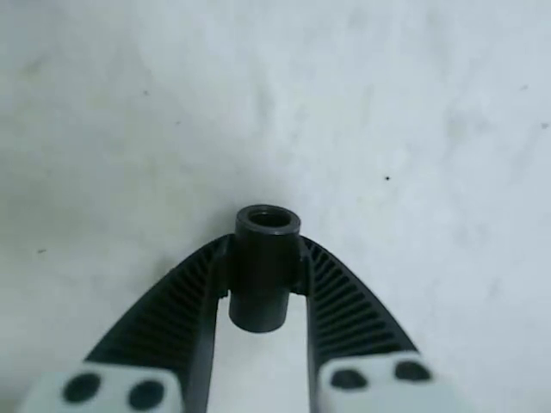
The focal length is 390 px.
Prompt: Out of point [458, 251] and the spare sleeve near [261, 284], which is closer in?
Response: spare sleeve near [261, 284]

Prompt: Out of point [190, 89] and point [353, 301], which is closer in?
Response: point [353, 301]

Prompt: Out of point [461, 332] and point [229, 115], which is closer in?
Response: point [229, 115]

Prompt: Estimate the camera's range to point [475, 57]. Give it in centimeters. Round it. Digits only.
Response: 13

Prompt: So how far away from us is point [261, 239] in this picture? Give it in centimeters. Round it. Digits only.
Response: 11

